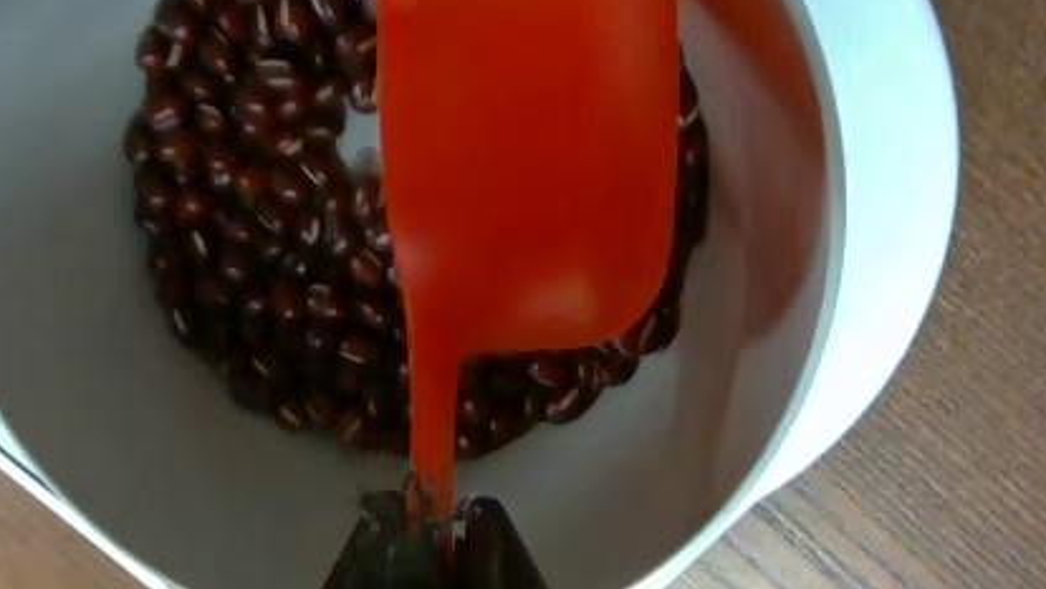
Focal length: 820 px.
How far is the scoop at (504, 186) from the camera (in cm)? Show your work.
Actual size: about 3.3 cm
Opposite edges: (384, 189), (672, 182)
Apparent size = sqrt((672 - 384)^2 + (189 - 182)^2) = 288 px
Depth = focal length * actual size / apparent size = 820 * 3.3 / 288 = 9.4 cm
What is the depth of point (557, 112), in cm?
9.0
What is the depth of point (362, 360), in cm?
14.3
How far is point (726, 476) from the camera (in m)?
0.111
